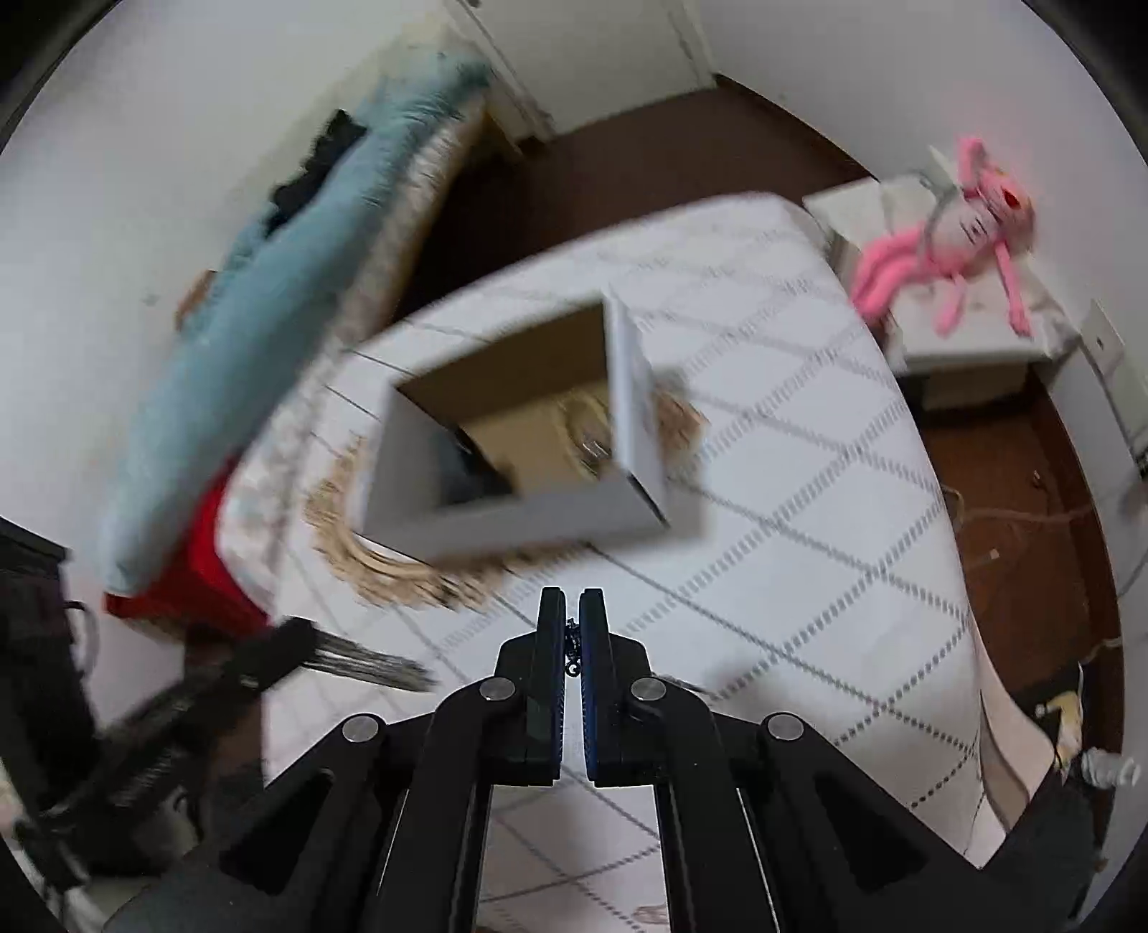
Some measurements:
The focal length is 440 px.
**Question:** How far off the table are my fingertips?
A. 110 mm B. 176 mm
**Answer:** A.

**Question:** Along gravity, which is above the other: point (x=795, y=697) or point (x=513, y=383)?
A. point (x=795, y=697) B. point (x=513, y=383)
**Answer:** B.

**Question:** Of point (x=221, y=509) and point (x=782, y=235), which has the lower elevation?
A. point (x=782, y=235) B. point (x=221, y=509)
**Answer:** A.

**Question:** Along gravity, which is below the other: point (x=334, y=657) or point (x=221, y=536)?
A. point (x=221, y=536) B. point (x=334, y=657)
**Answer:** A.

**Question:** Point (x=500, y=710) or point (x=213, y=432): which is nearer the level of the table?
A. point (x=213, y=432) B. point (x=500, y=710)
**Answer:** A.

